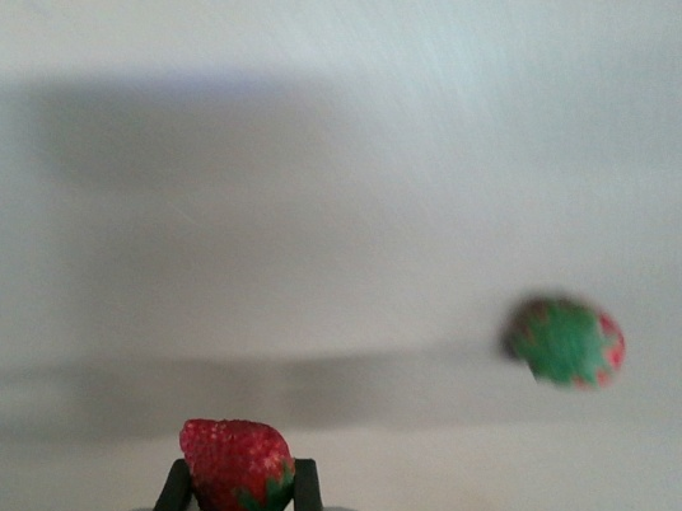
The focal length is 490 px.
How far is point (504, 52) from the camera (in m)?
0.154
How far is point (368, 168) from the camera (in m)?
0.169
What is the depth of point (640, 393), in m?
0.201
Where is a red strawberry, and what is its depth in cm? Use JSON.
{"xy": [239, 460], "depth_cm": 14.0}
